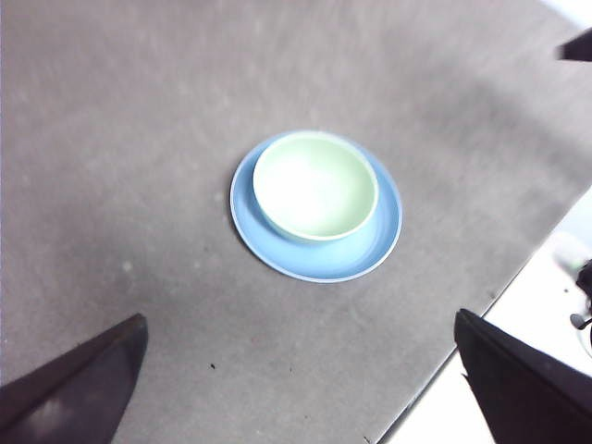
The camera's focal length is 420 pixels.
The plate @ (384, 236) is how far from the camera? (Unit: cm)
48.7
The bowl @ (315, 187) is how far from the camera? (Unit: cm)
51.8
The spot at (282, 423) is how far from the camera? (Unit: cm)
38.6
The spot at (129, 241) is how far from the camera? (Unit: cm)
44.5
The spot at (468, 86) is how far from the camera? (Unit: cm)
66.1
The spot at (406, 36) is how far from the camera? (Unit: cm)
69.7
